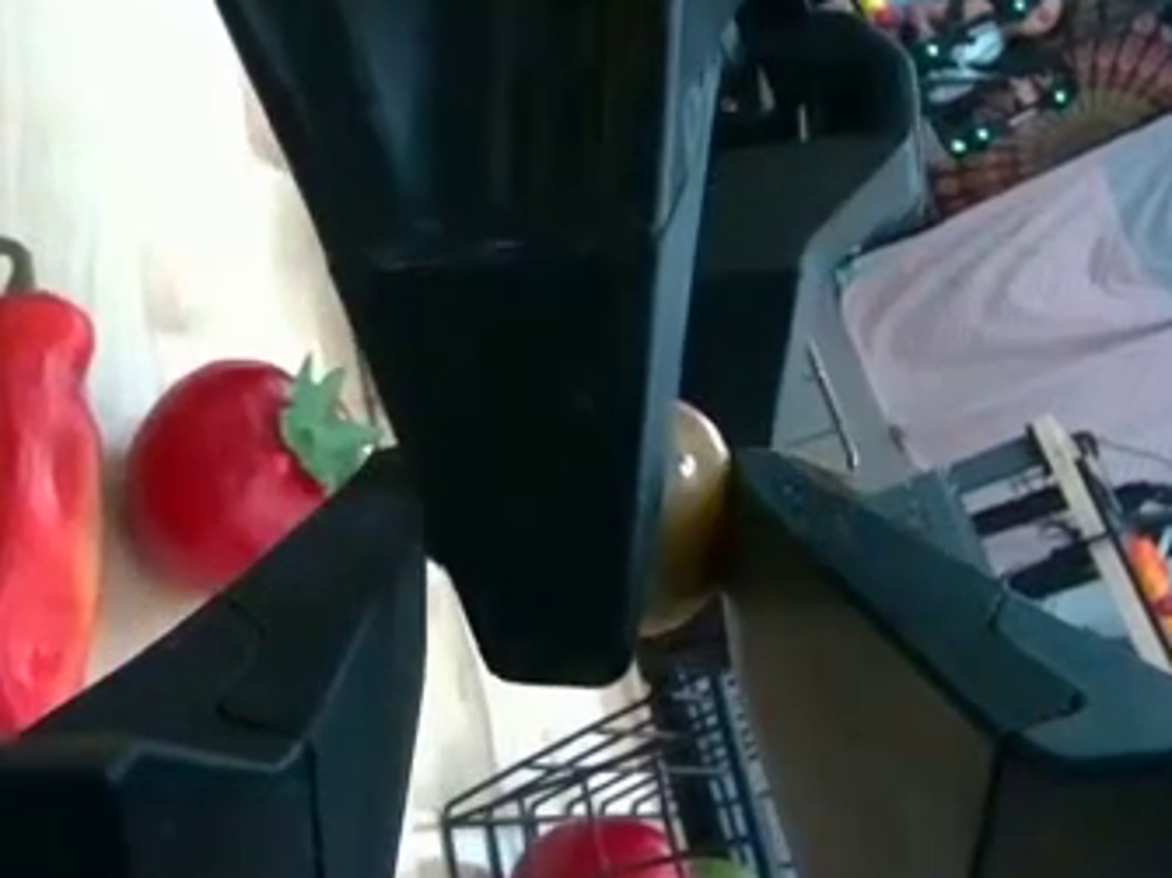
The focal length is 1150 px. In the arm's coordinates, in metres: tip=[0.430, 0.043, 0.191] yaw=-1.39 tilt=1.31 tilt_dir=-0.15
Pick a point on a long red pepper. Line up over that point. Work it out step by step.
Long red pepper: pixel (26, 337)
Where the gripper would land: (598, 510)
Error right in the image ≈ 0.006 m, after correcting for the viewing angle (in raw pixels, the point is left of the landing spot)
Error up in the image ≈ 0.133 m
Image right, in the arm's axes = (cos(yaw), sin(yaw)) = (cos(-1.39), sin(-1.39)) = (0.180, -0.984)
Image up, in the arm's axes = (-sin(yaw), cos(yaw)) = (0.984, 0.180)
Move = error right · image right + error up · image up = 0.006 · (0.180, -0.984) + 0.133 · (0.984, 0.180) = (0.132, 0.018) m
Goal = tip + move = (0.430, 0.043) + (0.132, 0.018) = (0.562, 0.061) m
Distance to move = √(0.132² + 0.018²) = 0.133 m
Lined up before the move (within 0.02 m)? 0.133 ≥ 0.02, so no
